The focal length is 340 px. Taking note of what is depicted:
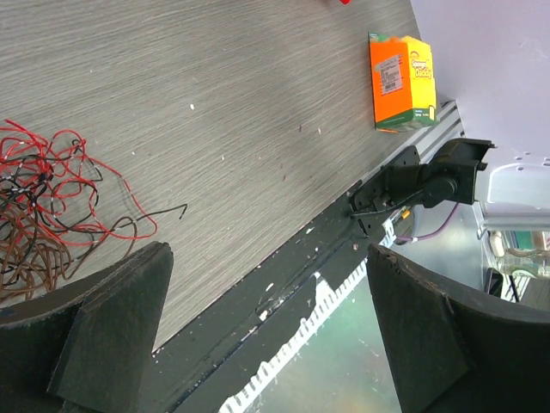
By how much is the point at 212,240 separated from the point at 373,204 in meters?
0.268

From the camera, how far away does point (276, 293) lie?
0.411m

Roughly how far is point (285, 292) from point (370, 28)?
1.443 ft

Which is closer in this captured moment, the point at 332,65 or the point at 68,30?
the point at 68,30

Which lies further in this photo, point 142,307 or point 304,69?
point 304,69

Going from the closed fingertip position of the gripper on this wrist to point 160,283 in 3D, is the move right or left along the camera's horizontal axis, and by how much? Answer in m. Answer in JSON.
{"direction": "left", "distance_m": 0.043}

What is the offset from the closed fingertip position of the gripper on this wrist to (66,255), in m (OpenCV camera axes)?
(-0.171, 0.021, 0.129)

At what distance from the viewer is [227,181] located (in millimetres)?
375

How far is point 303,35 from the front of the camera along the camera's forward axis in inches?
17.81

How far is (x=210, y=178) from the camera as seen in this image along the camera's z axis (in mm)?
362

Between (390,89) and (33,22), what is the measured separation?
1.465ft

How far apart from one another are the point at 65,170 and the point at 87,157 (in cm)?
2.0

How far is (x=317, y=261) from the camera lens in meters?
0.454

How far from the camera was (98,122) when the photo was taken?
29.7cm

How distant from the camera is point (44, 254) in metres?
0.248

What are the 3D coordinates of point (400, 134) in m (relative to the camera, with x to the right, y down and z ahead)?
(0.219, -0.129, 0.588)

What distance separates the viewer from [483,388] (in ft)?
0.227

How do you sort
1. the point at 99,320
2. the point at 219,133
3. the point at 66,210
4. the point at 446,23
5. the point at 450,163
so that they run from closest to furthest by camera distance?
the point at 99,320 → the point at 66,210 → the point at 219,133 → the point at 450,163 → the point at 446,23

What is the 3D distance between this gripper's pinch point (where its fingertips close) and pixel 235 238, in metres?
0.234

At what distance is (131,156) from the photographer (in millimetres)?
313

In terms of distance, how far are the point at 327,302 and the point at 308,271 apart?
0.057 m

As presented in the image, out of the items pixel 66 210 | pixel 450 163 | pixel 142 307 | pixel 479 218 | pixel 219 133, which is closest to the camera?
pixel 142 307

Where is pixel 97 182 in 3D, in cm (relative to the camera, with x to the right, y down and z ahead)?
(-15.7, -2.2, 29.5)

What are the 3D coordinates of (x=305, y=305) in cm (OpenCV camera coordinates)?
(3.8, 12.6, 43.8)

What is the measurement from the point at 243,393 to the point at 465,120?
0.697m

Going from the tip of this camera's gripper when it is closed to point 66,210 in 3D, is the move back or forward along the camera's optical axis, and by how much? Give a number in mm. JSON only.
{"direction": "forward", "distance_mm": 130}

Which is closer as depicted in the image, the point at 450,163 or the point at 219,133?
the point at 219,133
